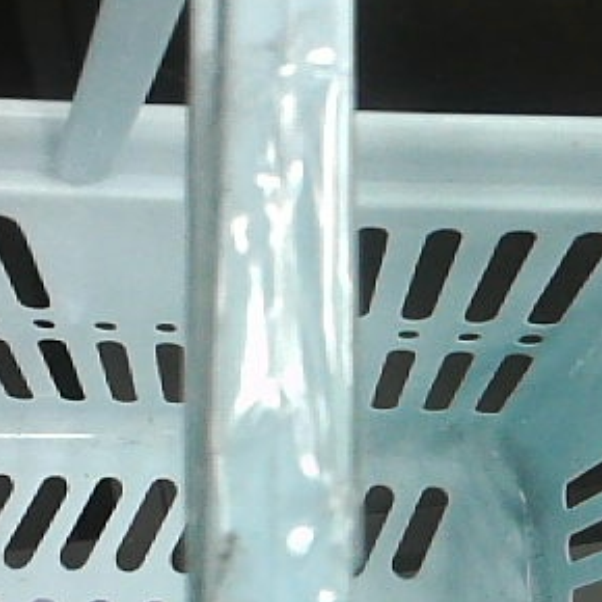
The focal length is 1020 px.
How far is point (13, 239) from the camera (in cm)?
24.8
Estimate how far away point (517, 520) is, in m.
0.326
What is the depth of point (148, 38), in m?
0.167
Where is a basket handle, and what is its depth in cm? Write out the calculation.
Pixel: (135, 42)
Opposite edges: (84, 65), (149, 85)
Apparent size = √((149 - 84)² + (85 - 65)²) = 68 px
Real size ≈ 1.1 cm
Distance = focal length · real size / apparent size = 1020 · 1.1 / 68 = 16.5 cm
